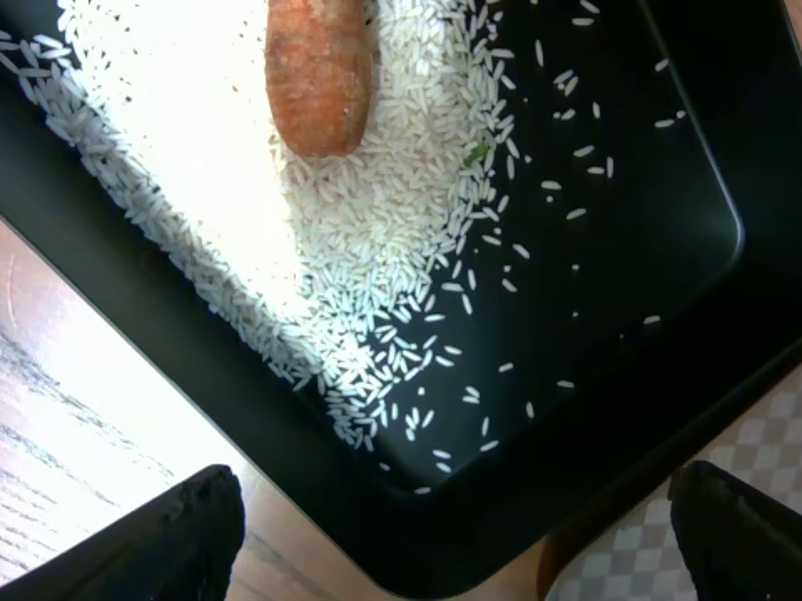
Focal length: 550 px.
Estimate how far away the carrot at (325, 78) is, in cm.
13.2
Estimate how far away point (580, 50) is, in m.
0.173
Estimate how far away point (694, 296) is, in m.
0.209
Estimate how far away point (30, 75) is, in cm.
14.1
